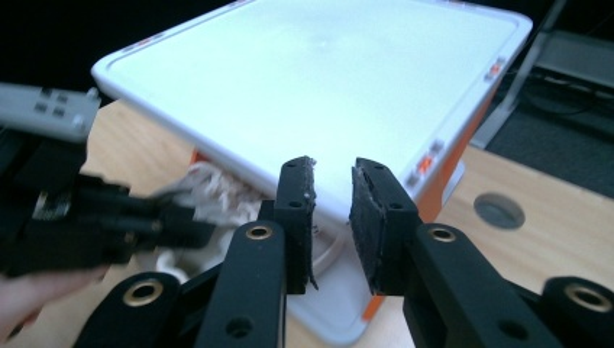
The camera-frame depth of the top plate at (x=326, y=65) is 218 mm.
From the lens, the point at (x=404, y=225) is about 73 mm away.
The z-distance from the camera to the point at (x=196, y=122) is 172 mm.
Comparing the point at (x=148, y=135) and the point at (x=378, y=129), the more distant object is the point at (x=148, y=135).
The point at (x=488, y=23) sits 254 mm from the camera.
